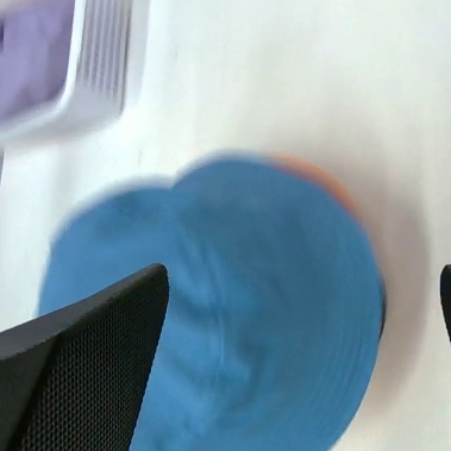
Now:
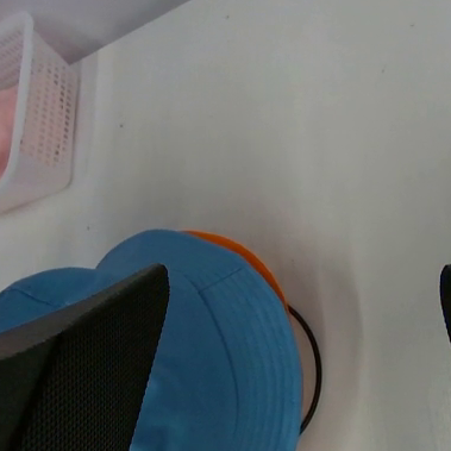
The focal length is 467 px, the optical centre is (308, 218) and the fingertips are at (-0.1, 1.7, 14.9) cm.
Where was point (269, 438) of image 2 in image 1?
[347, 365]
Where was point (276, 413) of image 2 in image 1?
[356, 339]
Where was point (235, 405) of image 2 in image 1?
[322, 328]
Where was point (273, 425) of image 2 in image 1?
[350, 353]
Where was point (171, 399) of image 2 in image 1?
[268, 315]
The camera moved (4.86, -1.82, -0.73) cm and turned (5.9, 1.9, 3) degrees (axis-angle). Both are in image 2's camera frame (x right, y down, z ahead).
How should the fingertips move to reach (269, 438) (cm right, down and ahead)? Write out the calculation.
Same point in image 1: (347, 365)
Lens distortion: small
With the camera's turn undone = (347, 365) rotated by (-5.9, -1.9, -3) degrees = (342, 417)
Parallax in x = 342 - 269 = 73 px
Pixels from centre = 342 - 308 = 34 px
Depth = (focal length × move right - pixels from centre × move ahead) / parallax = (467 × 4.86 - 34 × (-0.73)) / 73 = (2269.62 - (-24.82)) / 73 = 2294.44 / 73 = 31.4 cm
Right of the camera = (x - centre x) × depth / focal length = (269 - 308) × 31.4 / 467 = -2.6 cm
Down from the camera = (y - centre y) × depth / focal length = (438 - 218) × 31.4 / 467 = 14.8 cm
From the fingertips = (right, down, depth) - fingertips = (-2.6, 14.8, 31.4) - (-0.1, 1.7, 14.9) = (-2.5, 13.1, 16.5) cm
Between the fingers? no
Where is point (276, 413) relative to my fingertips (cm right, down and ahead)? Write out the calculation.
Same point in image 1: (356, 339)
Lens distortion: small
With the camera's turn undone = (356, 339) rotated by (-5.9, -1.9, -3) degrees = (349, 389)
Parallax in x = 349 - 276 = 73 px
Pixels from centre = 349 - 308 = 41 px
Depth = (focal length × move right - pixels from centre × move ahead) / parallax = (467 × 4.86 - 41 × (-0.73)) / 73 = (2269.62 - (-29.93)) / 73 = 2299.55 / 73 = 31.5 cm
Right of the camera = (x - centre x) × depth / focal length = (276 - 308) × 31.5 / 467 = -2.2 cm
Down from the camera = (y - centre y) × depth / focal length = (413 - 218) × 31.5 / 467 = 13.2 cm
From the fingertips = (right, down, depth) - fingertips = (-2.2, 13.2, 31.5) - (-0.1, 1.7, 14.9) = (-2.1, 11.5, 16.6) cm
Between the fingers? no
